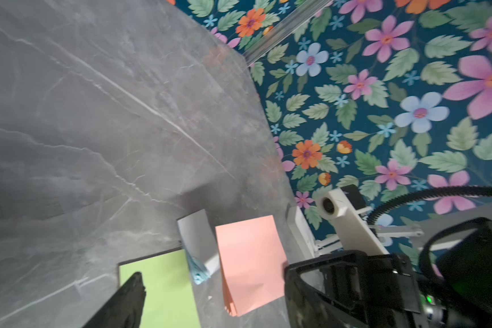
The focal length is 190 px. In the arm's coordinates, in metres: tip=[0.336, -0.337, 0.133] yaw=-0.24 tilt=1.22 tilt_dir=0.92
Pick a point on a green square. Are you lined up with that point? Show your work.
Green square: pixel (161, 290)
Where the gripper would land if lowered straight down: (115, 290)
Offset right in the picture ≈ 0.045 m
Offset up in the picture ≈ 0.002 m
Picture right, in the arm's axes = (cos(yaw), sin(yaw)) = (cos(-0.24), sin(-0.24)) = (0.971, -0.238)
Picture up, in the arm's axes = (-sin(yaw), cos(yaw)) = (0.238, 0.971)
Move = offset right × picture right + offset up × picture up = 0.045 × (0.971, -0.238) + 0.002 × (0.238, 0.971) = (0.044, -0.009) m
Goal = tip + move = (0.336, -0.337) + (0.044, -0.009) = (0.380, -0.346) m
Distance to move = √(0.044² + (-0.009)²) = 0.045 m
Lined up (within 0.02 m)? 0.045 ≥ 0.02, so no
